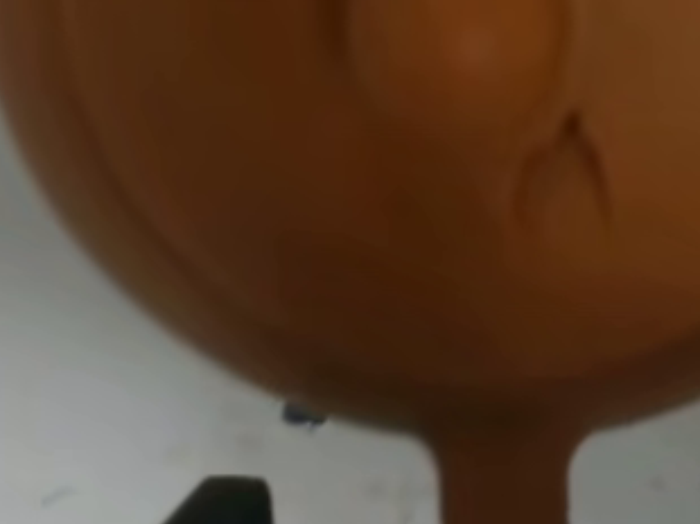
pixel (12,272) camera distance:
20.4 centimeters.
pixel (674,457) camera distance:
18.5 centimeters.
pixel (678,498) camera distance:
18.8 centimeters.
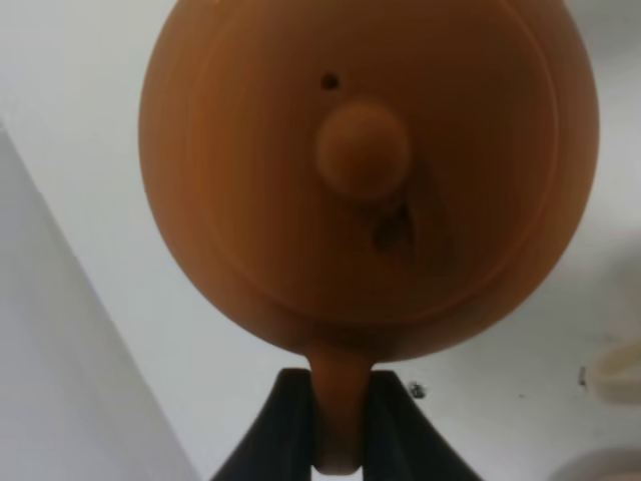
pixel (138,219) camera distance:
32.1 centimeters.
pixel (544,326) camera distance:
20.4 centimeters.
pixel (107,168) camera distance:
32.1 centimeters.
